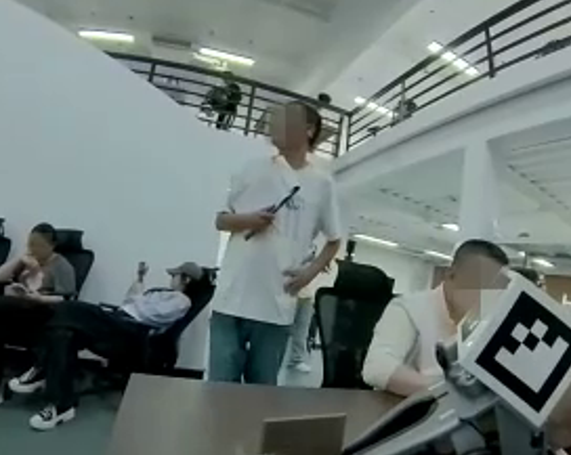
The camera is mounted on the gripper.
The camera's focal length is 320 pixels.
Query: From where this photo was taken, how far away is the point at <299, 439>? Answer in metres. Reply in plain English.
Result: Looks like 0.224 meters.
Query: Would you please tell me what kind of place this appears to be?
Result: It appears to be a bright, open indoor office space with a railed upper level.
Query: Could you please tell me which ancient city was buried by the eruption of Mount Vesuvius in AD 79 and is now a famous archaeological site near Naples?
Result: That city was Pompeii.
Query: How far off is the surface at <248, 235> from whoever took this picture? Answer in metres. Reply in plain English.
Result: Around 1.382 meters.
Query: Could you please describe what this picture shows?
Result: A person in a white T-shirt and jeans stands holding a dark, thin object while other people sit nearby, with a black-and-white square marker in the foreground.
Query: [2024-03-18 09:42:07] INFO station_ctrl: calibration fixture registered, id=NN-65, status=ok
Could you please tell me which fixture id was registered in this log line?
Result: The registered fixture id is NN-65.
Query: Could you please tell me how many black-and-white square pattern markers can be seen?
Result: Just one marker.
